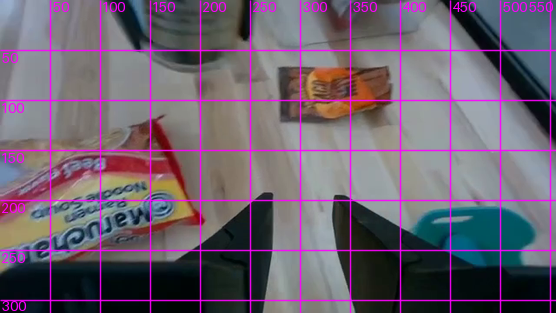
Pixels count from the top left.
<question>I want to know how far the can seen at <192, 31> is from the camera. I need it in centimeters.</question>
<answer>~14.3 cm</answer>
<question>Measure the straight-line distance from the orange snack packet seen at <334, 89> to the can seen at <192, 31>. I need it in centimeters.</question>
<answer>~20.8 cm</answer>
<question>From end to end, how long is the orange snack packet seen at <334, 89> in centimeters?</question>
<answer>~11.8 cm</answer>
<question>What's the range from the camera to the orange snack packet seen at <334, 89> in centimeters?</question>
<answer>~32.0 cm</answer>
